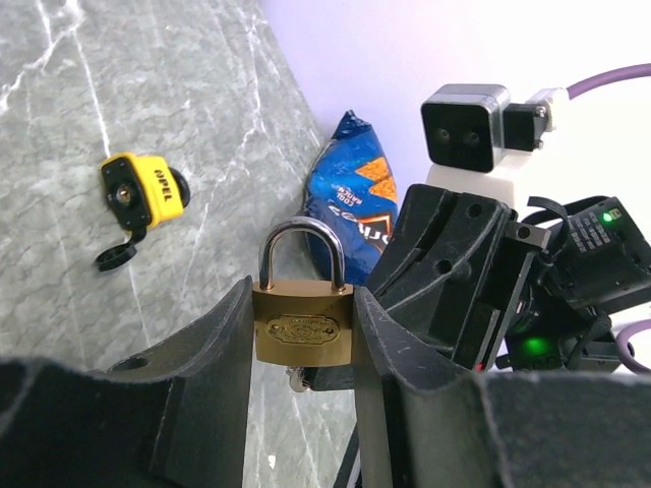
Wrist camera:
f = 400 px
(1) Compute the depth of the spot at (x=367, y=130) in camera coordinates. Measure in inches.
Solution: Its depth is about 23.3 in.
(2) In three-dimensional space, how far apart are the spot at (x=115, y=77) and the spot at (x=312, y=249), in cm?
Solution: Close to 24.3 cm.
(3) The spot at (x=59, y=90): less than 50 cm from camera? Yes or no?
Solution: Yes.
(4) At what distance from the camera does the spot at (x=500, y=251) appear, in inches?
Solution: 7.9 in from the camera.
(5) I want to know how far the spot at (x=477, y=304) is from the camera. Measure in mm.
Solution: Around 199 mm.
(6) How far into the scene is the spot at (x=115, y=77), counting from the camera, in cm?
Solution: It's 29.8 cm away.
